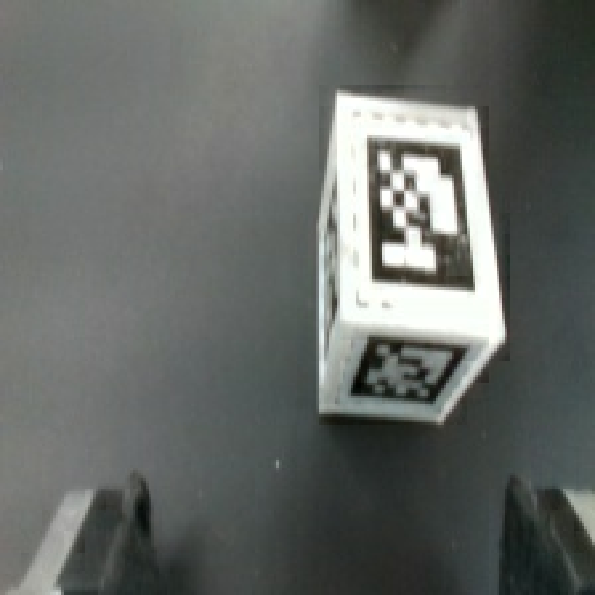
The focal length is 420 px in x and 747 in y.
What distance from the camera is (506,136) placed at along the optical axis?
131 mm

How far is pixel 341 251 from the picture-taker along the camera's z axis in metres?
0.08

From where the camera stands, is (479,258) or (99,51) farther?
(99,51)

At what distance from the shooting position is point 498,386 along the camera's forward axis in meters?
0.11

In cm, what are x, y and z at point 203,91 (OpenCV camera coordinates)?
(-3.0, -3.4, 12.6)

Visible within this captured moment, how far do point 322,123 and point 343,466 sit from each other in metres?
0.06

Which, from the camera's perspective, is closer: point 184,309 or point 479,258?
point 479,258

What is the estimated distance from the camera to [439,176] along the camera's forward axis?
0.287ft

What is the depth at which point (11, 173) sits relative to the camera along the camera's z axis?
11.3cm

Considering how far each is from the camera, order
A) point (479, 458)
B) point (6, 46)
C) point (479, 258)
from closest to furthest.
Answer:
point (479, 258) < point (479, 458) < point (6, 46)

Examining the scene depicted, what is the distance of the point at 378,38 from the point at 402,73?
0.42 inches

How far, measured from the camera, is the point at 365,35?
138 mm

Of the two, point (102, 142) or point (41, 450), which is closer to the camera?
point (41, 450)

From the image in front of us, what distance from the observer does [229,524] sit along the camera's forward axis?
9.5 cm

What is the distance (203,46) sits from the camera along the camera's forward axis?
131mm

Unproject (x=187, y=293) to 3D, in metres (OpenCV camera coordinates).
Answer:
(-0.030, 0.000, 0.109)

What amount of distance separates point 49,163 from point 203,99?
0.141 feet

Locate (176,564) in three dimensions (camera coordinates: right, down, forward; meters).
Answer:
(-0.027, 0.033, 0.092)

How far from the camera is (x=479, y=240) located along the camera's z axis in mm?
84

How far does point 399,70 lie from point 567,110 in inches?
2.15

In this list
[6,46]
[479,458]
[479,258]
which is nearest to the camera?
[479,258]

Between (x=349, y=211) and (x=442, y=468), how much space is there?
1.79 inches

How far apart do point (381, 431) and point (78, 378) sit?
74mm
